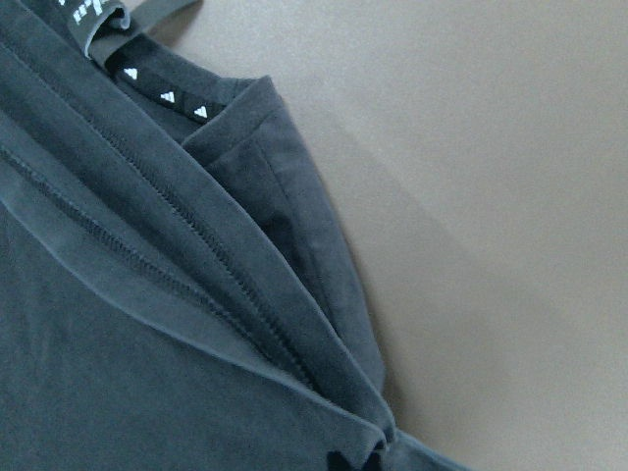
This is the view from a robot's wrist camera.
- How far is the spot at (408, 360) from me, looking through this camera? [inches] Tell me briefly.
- In this image, the depth of the spot at (408, 360) is roughly 7.7 in.
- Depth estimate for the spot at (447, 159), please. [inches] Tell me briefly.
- The distance from the camera to the spot at (447, 159) is 7.7 in.
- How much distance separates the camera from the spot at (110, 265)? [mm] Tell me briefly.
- The spot at (110, 265) is at a depth of 212 mm.
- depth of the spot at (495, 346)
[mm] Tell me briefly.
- The camera is separated from the spot at (495, 346) by 190 mm.
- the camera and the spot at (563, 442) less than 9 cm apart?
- no
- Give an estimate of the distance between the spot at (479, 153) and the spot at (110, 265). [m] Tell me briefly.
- The spot at (479, 153) and the spot at (110, 265) sit about 0.173 m from each other.
